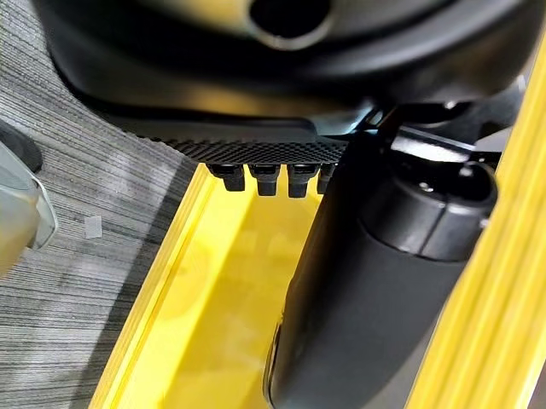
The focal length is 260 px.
Given the point at (x=529, y=191) and the point at (x=95, y=299), return the one farther from the camera. Tell me briefly.
It would be the point at (x=95, y=299).
What's the depth to the point at (x=524, y=243) (cm)? A rough figure will do. Tell me briefly.
The depth is 16 cm.
Guess how far the point at (x=135, y=190) is from the lens. Measure in cm. A rough figure will do. Tell me briefly.
Estimated at 51 cm.
Work out how much farther the point at (x=488, y=348) lies from the camera than the point at (x=385, y=381) does. Measure in cm. A rough figure will do. Tell me briefly.
It's 8 cm farther away.
Measure how far the point at (x=385, y=381) and the point at (x=529, y=191) are from each other. Measure in cm. A rough figure will do. Tell me briefly.
About 17 cm, straight-line.
